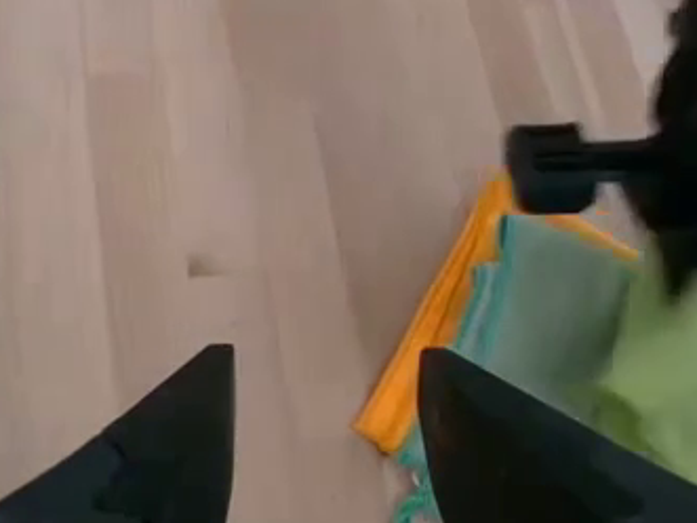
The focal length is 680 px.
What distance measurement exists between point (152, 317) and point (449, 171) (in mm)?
221

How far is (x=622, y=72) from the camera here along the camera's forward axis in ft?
1.820

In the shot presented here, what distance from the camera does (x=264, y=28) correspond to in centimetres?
44.9

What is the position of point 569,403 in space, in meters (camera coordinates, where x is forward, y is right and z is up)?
(0.389, 0.120, -0.078)

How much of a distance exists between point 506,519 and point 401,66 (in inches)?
17.12

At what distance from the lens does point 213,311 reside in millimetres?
383

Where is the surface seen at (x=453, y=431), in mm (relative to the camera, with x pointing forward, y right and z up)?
(92, 14, -22)

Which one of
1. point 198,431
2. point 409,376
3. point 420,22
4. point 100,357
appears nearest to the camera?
point 198,431

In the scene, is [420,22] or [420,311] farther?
[420,22]

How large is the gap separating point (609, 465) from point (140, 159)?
36.4 centimetres

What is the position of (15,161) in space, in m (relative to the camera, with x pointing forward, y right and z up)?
(0.366, -0.187, 0.056)

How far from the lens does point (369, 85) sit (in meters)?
0.467

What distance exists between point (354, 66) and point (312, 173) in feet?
0.293

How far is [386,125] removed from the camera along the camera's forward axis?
46.2cm

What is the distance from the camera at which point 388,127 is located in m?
0.462

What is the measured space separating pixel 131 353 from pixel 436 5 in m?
0.334

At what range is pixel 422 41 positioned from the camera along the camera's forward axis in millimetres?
494

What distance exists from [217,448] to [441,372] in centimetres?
3.4

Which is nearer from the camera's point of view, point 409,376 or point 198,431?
point 198,431

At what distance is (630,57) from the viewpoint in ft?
1.848

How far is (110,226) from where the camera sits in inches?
14.76

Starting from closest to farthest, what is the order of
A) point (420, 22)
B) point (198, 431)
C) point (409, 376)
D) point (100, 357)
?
point (198, 431) < point (100, 357) < point (409, 376) < point (420, 22)
